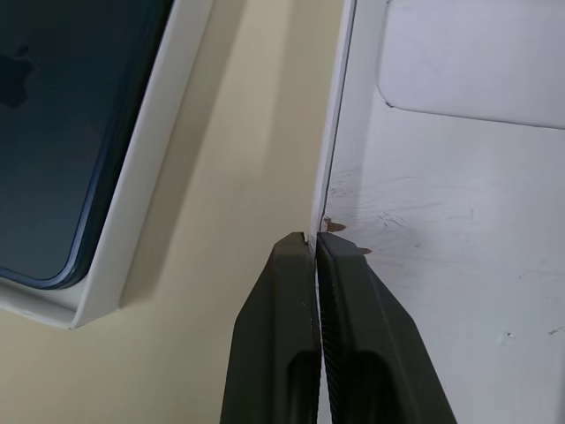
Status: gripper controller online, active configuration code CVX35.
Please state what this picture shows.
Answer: The picture shows a dark two-fingered gripper at the edge of a white, scuffed object, with a dark device in a white box to the left on a pale yellow surface.
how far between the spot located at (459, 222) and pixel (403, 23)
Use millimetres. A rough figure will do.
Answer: Roughly 73 mm
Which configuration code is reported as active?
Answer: The active configuration code is CVX35.
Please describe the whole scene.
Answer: A pair of dark gripper fingers reaches up from the bottom of the view and meets the edge of a white object with scuff marks and small brownish patches. To the left, a dark device bearing an apple-shaped logo rests in an open white box. Between them lies a plain, pale yellow surface.
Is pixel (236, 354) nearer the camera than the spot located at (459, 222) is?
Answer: Yep
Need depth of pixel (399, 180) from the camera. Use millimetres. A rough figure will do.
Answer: Roughly 118 mm
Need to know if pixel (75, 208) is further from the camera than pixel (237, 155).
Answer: Nope
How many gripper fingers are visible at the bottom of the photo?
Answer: Two gripper fingers are visible.
